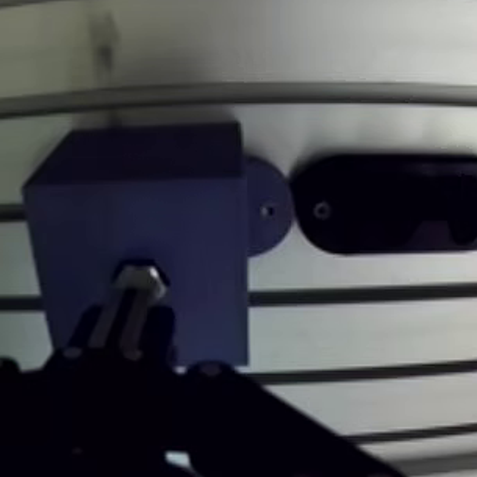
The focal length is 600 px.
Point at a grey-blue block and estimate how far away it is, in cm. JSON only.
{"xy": [135, 191], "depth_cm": 19.1}
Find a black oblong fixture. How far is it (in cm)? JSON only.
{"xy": [383, 204], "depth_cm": 24.2}
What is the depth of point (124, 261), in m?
0.202
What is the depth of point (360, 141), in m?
0.257
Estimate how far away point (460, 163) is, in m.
0.253
